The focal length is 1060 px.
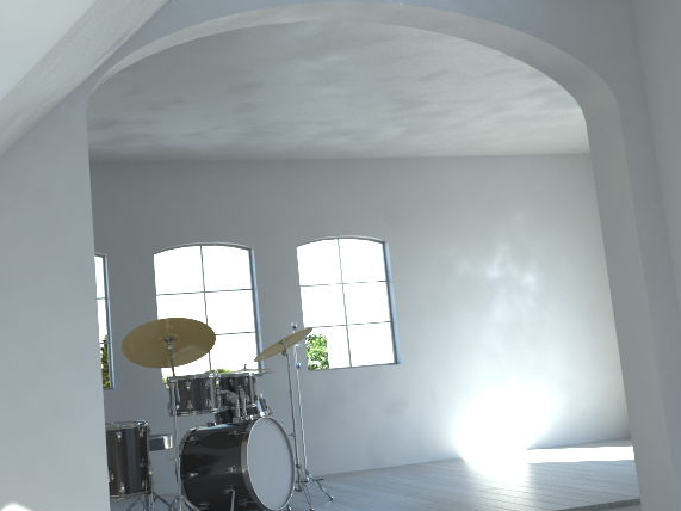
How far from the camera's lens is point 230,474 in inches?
278

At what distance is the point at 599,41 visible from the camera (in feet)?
17.1

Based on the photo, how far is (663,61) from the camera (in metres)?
5.14

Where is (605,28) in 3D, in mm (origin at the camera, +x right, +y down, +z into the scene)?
(1284, -1109, 5232)

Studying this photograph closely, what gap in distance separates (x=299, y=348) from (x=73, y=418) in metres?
5.53

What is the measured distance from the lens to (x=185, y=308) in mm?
9634

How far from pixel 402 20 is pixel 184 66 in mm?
2028

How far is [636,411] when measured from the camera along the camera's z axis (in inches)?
207

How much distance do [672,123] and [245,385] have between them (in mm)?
3677

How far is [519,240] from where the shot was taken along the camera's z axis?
433 inches

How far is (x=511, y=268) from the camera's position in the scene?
10914mm

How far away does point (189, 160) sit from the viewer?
31.6 feet

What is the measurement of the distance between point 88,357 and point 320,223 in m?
6.18

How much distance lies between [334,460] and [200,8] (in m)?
6.25

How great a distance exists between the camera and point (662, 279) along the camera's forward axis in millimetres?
5163

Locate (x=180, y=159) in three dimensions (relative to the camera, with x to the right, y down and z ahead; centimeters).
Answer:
(-146, -87, 954)

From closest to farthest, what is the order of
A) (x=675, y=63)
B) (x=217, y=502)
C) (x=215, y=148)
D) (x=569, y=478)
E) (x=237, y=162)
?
(x=675, y=63), (x=217, y=502), (x=569, y=478), (x=215, y=148), (x=237, y=162)

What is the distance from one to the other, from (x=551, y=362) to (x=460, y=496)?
11.3 feet

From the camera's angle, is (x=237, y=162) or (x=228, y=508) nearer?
(x=228, y=508)

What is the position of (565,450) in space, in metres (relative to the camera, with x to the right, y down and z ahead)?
(2.10, 1.82, 10.36)

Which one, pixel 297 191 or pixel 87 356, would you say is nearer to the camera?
pixel 87 356

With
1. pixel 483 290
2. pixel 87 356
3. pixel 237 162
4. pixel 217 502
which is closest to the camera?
pixel 87 356

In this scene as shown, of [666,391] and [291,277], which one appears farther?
[291,277]
